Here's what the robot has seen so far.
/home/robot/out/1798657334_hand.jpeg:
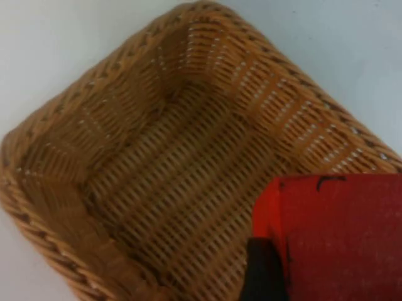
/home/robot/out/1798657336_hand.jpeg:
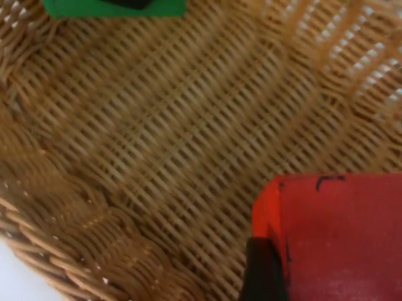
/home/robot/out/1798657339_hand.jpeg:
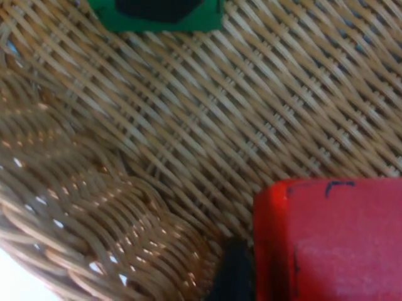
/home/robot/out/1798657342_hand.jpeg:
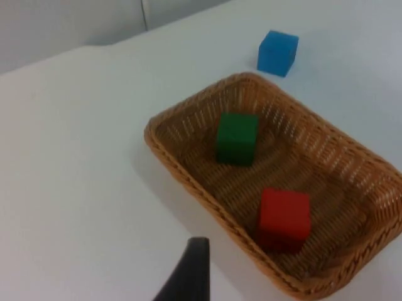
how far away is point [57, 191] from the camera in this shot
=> 50.8 cm.
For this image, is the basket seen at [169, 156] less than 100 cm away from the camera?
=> Yes.
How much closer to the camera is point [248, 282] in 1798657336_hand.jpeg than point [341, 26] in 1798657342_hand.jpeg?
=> 64.0 cm.
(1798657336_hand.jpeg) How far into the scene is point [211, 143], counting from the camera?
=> 21.6 cm.
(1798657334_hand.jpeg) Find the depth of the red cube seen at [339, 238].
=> 10.1 cm.
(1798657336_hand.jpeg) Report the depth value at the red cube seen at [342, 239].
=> 10.1 cm.
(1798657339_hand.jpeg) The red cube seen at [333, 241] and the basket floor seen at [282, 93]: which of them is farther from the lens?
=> The basket floor.
